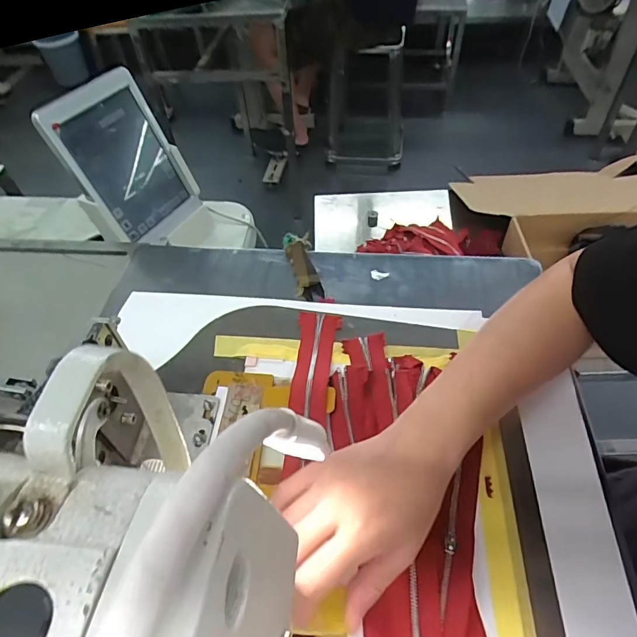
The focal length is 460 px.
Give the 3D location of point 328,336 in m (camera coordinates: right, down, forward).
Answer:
(0.010, 0.018, 0.440)

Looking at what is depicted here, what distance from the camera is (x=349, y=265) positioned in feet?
1.67

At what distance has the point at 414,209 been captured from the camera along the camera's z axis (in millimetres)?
1104

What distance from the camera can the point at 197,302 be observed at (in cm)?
49.1

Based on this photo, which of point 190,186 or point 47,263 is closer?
point 47,263

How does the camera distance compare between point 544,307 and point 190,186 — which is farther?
point 190,186

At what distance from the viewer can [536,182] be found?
3.516 ft

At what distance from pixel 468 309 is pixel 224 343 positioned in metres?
0.24

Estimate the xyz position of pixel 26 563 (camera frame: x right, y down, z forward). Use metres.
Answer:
(-0.053, 0.044, 0.083)

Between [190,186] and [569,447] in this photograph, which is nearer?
[569,447]

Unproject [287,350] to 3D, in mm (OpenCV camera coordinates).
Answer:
(-29, 31, 434)

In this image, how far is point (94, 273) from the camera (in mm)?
548

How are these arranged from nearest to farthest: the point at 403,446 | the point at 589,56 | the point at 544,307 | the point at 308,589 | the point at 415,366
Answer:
the point at 308,589, the point at 403,446, the point at 544,307, the point at 415,366, the point at 589,56

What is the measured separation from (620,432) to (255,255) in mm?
910

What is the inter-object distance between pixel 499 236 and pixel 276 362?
662mm

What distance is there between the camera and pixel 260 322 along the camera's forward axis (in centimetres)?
46.0

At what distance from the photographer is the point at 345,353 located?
43.0cm

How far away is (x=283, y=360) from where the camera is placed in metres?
0.43

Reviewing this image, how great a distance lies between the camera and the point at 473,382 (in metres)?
0.34

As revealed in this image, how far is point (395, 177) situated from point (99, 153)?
1867mm

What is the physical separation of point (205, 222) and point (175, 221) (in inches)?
1.99

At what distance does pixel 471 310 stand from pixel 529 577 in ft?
0.78

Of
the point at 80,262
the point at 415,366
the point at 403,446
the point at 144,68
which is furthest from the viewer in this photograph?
the point at 144,68
